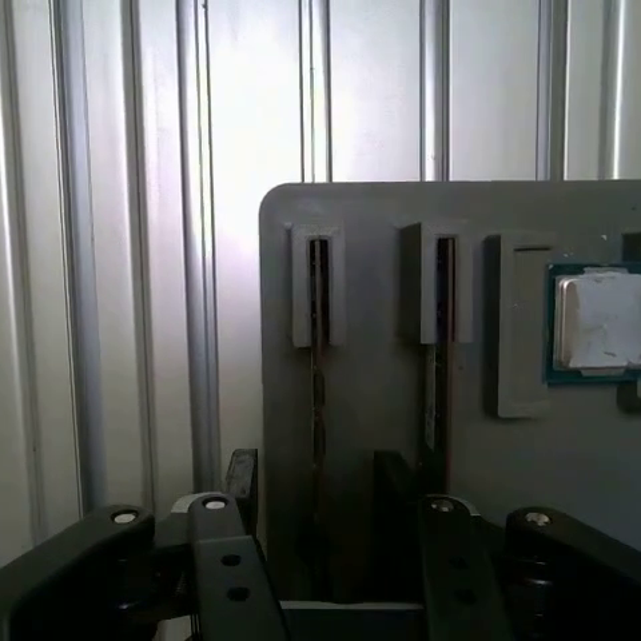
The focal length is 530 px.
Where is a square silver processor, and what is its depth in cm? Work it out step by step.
Location: (601, 322)
Edge pixels: (603, 369), (607, 269)
Size in pixels = sqrt((607 - 603)**2 + (369 - 269)**2) = 100 px
Physical size ~ 3.1 cm
Distance = focal length * physical size / size in pixels = 530 * 3.1 / 100 = 16.4 cm
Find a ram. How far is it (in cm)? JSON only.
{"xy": [317, 341], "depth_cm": 15.3}
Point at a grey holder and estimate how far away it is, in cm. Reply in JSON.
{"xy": [374, 387], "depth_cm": 17.0}
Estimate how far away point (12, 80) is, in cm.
16.6
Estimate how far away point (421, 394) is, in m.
0.170
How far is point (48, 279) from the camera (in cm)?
17.2
